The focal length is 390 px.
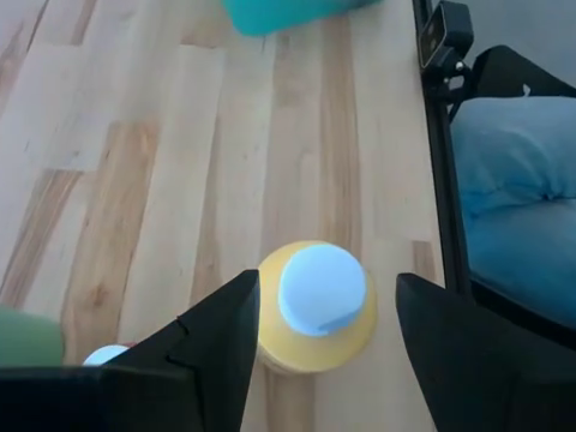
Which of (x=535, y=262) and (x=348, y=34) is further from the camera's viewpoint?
(x=535, y=262)

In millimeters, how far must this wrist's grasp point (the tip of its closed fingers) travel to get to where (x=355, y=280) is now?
18

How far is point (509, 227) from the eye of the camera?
1.635ft

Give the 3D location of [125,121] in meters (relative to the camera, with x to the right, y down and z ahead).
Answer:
(-0.136, -0.079, 0.327)

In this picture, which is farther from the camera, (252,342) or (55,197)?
(55,197)

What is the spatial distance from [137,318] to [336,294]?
0.194 meters

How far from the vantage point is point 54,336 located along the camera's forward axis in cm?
24.8

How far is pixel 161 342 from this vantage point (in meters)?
0.066

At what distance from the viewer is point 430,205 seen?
1.040ft

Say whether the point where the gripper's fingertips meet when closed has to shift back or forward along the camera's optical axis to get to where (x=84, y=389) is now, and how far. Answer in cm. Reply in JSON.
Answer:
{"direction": "back", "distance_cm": 7.4}

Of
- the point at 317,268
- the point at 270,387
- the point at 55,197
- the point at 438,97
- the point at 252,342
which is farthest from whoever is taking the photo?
the point at 438,97

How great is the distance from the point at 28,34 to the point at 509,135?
0.534 m

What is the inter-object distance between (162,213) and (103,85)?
0.443 ft

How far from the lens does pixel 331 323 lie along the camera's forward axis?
0.398 ft

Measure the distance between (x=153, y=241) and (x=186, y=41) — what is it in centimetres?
19.9

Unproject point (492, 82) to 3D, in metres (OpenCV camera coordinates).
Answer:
(0.341, -0.223, 0.640)

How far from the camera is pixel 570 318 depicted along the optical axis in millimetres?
537

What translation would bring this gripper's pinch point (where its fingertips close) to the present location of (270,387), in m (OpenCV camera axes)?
(-0.023, 0.093, 0.147)

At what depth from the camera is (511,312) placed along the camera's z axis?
55.1cm

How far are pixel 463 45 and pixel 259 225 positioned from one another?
0.227 metres

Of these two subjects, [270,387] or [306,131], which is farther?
[306,131]

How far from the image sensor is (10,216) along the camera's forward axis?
0.947 feet

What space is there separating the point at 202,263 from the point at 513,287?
17.93 inches

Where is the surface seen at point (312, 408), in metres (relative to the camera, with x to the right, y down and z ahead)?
(0.016, 0.126, 0.253)

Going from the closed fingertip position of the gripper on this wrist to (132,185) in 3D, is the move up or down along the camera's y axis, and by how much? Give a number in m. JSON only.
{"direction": "up", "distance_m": 0.044}

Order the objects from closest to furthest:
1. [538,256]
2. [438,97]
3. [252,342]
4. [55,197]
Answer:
[252,342], [55,197], [438,97], [538,256]

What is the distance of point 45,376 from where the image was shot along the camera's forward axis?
0.036m
